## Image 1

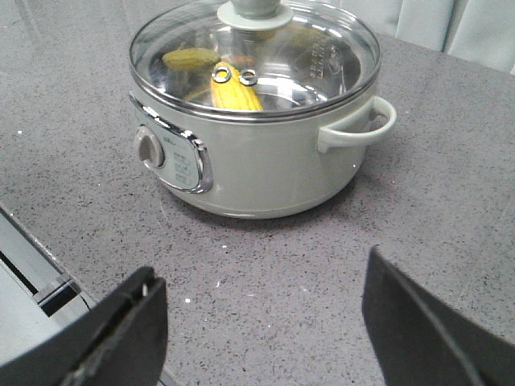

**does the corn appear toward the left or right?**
left

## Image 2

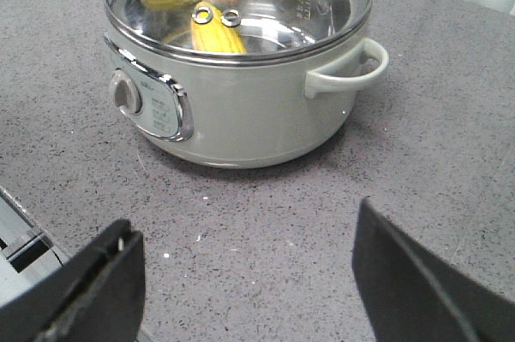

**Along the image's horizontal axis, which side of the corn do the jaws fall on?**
right

